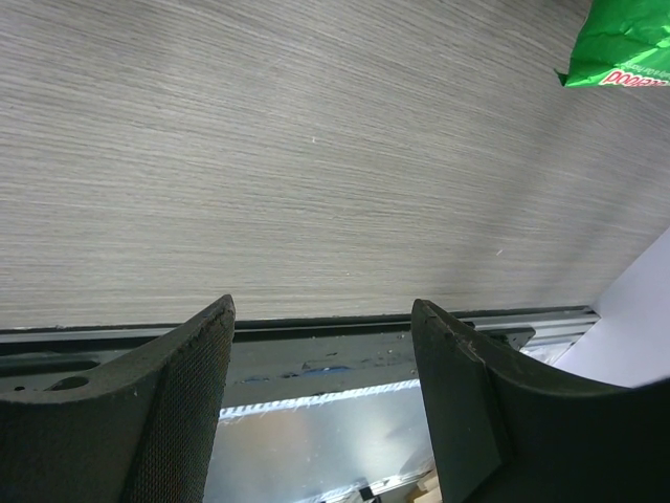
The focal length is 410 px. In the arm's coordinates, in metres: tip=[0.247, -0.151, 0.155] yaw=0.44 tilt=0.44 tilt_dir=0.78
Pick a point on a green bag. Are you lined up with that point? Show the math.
Green bag: at (622, 47)
Going straight down, the gripper lands at: (230, 137)
Error right in the image ≈ 0.187 m
Error up in the image ≈ 0.055 m
Image right, in the arm's axes = (cos(yaw), sin(yaw)) = (cos(0.44), sin(0.44)) = (0.905, 0.426)
Image up, in the arm's axes = (-sin(yaw), cos(yaw)) = (-0.426, 0.905)
Move = error right × image right + error up × image up = 0.187 × (0.905, 0.426) + 0.055 × (-0.426, 0.905) = (0.146, 0.129) m
Target = tip + move = (0.247, -0.151) + (0.146, 0.129) = (0.393, -0.022) m
Distance to move = √(0.146² + 0.129²) = 0.195 m
Lined up (within 0.02 m)? 0.195 ≥ 0.02, so no
